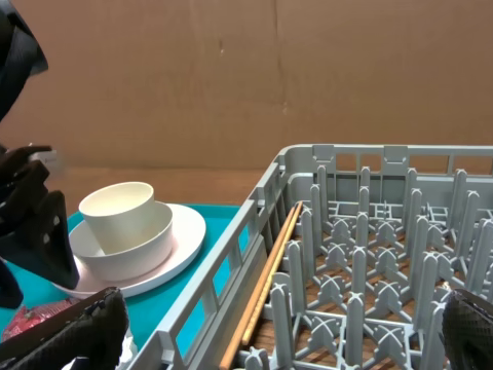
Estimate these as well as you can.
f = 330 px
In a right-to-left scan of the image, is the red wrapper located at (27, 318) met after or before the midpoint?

after

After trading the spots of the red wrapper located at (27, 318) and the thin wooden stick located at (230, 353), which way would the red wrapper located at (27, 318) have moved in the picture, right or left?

right

